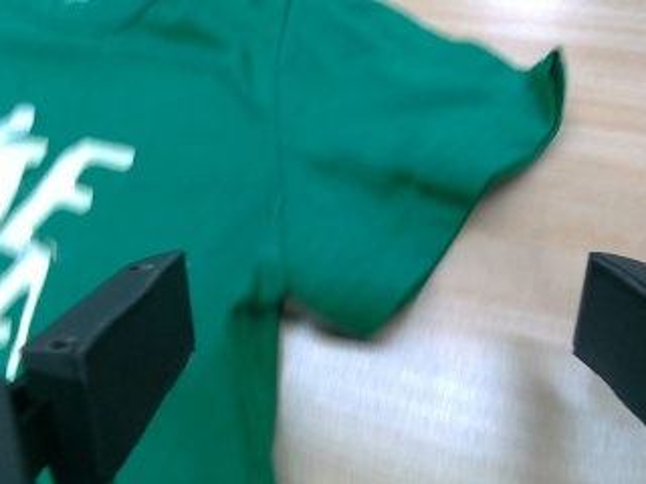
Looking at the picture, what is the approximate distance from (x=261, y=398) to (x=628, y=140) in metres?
0.145

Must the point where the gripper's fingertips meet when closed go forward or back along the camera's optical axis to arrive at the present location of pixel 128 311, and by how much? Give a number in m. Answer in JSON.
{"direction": "back", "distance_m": 0.042}

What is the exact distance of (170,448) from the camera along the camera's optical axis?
110 mm

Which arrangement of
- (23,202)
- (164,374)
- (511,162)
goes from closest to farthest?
(164,374), (511,162), (23,202)

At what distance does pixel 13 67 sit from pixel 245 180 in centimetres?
13.3

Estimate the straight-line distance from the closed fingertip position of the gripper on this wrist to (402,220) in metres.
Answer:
0.027

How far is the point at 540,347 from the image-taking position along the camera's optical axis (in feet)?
0.368

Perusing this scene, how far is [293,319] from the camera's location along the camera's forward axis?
0.411 feet

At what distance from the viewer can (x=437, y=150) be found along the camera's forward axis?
0.141 meters

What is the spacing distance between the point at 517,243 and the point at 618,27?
0.118 metres

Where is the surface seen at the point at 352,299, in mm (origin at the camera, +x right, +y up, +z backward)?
(8, -16, -121)

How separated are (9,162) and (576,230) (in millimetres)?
198

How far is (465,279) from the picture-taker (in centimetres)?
12.5

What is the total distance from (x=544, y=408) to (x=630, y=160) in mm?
90

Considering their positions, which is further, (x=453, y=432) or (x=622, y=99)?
(x=622, y=99)

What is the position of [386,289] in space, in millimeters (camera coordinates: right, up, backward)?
(18, -13, -121)

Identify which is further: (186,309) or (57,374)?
(186,309)

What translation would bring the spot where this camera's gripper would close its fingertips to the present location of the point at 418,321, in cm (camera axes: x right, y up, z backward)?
(1.2, -1.6, -0.8)

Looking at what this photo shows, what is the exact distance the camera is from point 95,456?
0.062 meters

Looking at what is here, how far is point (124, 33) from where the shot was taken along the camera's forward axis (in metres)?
0.203

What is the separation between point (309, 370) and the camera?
117 mm

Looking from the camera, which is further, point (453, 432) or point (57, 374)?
point (453, 432)

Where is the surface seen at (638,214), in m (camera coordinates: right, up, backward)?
(0.097, 0.008, -0.128)

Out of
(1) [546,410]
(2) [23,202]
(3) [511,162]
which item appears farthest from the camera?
(2) [23,202]

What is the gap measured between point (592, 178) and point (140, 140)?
15.9 cm

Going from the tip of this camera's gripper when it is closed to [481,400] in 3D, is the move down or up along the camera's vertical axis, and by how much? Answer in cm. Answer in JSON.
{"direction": "down", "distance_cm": 3.3}

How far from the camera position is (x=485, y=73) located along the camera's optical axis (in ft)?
0.540
